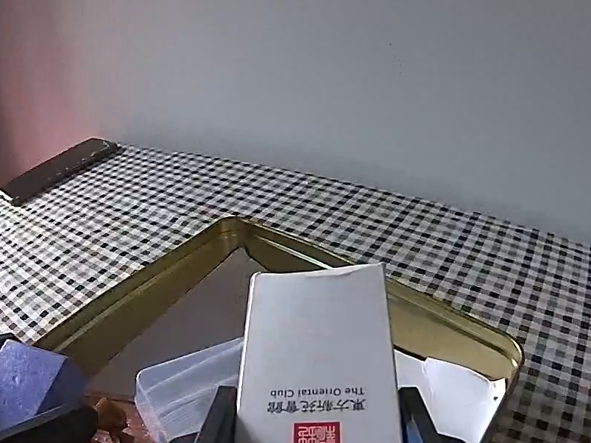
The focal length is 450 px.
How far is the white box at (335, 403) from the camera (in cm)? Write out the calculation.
Real span ≈ 3.8 cm
Endpoints: (238, 412), (397, 398)
Apparent span = √((397 − 238)² + (412 − 398)²) = 160 px
Distance from the camera = focal length × real span ÷ apparent span = 450 × 3.8 ÷ 160 = 10.7 cm
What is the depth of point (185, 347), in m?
0.238
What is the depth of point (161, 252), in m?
0.326
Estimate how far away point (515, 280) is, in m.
0.295
